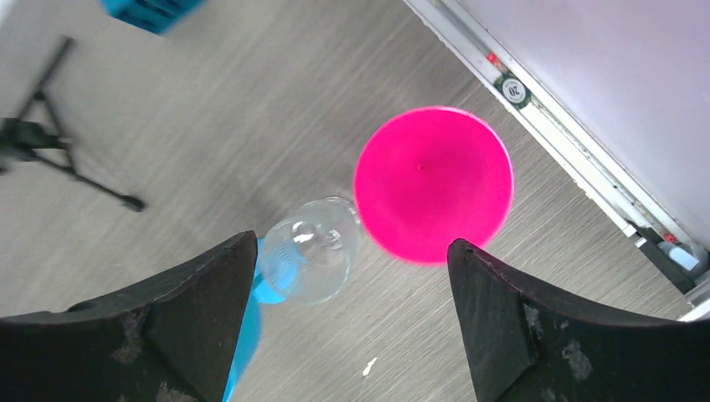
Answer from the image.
> Determine the left-right offset of the black tripod located at (25, 137) from the fingertips. [centimeters] Positive means right.
-30.8
> Tell me how much farther the gripper must advance to line up with the black tripod located at (25, 137). [centimeters]
17.7
